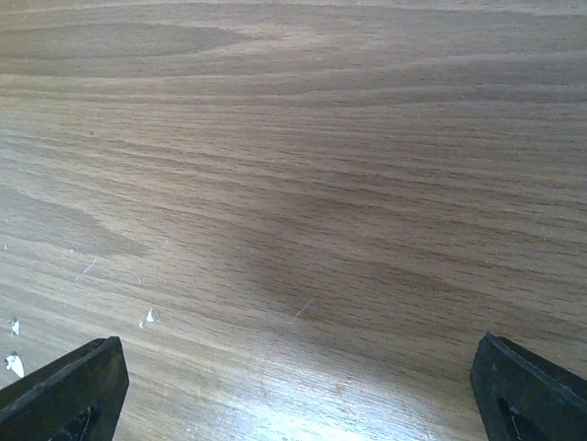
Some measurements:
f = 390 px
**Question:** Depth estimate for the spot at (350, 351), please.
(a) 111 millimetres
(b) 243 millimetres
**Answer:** a

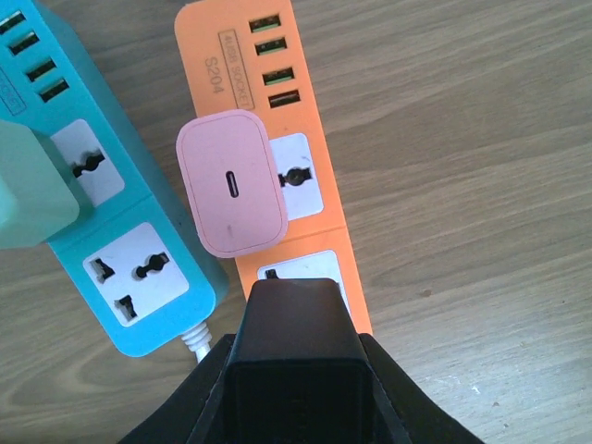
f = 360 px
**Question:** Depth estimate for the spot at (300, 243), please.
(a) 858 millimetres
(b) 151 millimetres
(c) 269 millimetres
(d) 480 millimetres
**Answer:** b

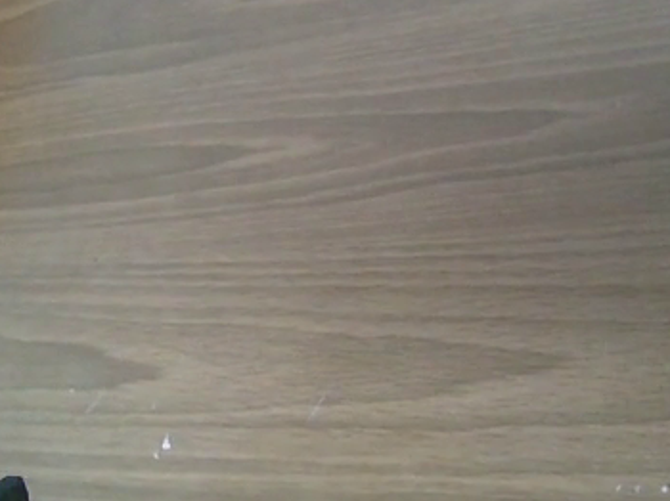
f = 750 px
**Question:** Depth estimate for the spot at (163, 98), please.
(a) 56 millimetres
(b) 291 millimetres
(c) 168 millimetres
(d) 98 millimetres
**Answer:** b

